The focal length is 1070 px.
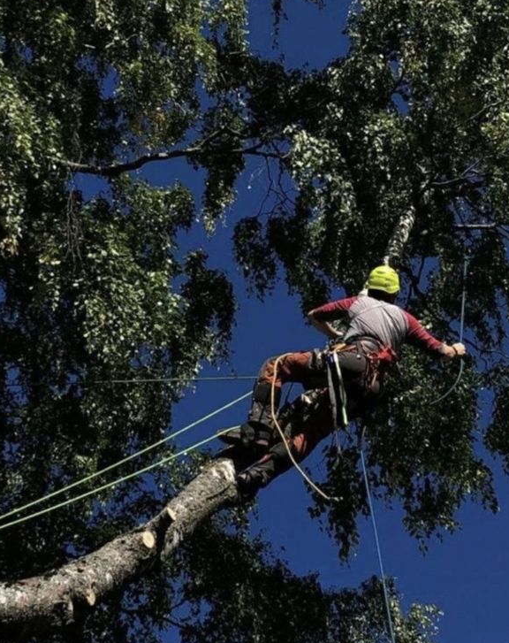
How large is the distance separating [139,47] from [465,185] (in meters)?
2.38

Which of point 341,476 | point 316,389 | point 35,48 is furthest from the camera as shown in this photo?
point 341,476

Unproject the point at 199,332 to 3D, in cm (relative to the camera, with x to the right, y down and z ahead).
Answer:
(-40, 8, 787)

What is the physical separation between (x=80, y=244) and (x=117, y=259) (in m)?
0.24

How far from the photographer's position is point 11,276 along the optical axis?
7.46m

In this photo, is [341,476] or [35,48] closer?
[35,48]

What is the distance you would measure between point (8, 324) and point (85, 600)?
433 centimetres

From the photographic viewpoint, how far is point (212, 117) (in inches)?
319

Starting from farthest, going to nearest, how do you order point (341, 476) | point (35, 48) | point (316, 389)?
1. point (341, 476)
2. point (35, 48)
3. point (316, 389)

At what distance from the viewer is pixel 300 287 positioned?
25.9 feet

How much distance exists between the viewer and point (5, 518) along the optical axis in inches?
257

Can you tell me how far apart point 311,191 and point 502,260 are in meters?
1.73

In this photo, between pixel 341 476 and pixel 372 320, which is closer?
pixel 372 320

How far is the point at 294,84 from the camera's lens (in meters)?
7.99

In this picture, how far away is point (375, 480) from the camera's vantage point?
25.1 ft

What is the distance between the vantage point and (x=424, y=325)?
7.90 meters

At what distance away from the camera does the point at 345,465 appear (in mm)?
7637

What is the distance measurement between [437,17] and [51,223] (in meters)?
2.86

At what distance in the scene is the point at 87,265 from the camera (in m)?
6.49

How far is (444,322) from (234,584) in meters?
2.49

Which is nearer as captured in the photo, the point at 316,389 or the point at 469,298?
the point at 316,389

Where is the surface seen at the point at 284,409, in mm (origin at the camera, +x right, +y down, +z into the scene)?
(137, 394, 4858)

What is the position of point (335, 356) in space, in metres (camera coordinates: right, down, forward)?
(0.36, 0.16, 4.85)
